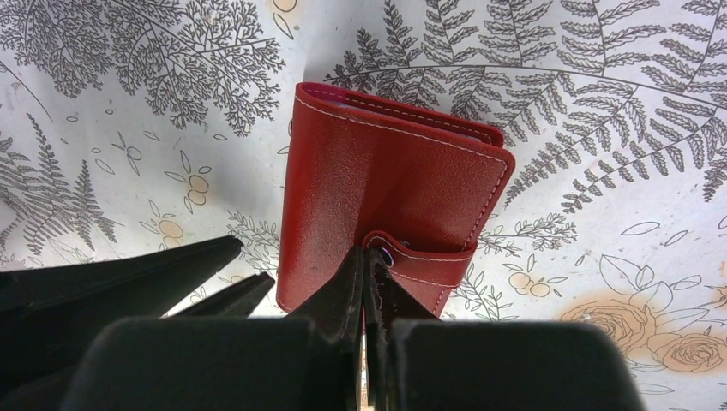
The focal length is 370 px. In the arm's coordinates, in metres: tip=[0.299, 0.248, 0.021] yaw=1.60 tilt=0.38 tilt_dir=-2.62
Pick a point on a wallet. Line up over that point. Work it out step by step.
Wallet: at (399, 171)
Where the gripper would land: (372, 231)
Offset right in the image ≈ 0.013 m
Offset up in the image ≈ 0.038 m
Image right, in the arm's axes = (cos(yaw), sin(yaw)) = (cos(1.60), sin(1.60)) = (-0.029, 1.000)
Image up, in the arm's axes = (-sin(yaw), cos(yaw)) = (-1.000, -0.029)
Move = offset right * image right + offset up * image up = 0.013 * (-0.029, 1.000) + 0.038 * (-1.000, -0.029) = (-0.038, 0.012) m
Goal = tip + move = (0.299, 0.248) + (-0.038, 0.012) = (0.261, 0.260) m
Distance to move = sqrt((-0.038)^2 + 0.012^2) = 0.040 m
Lined up before the move (within 0.02 m)? 0.040 >= 0.02, so no
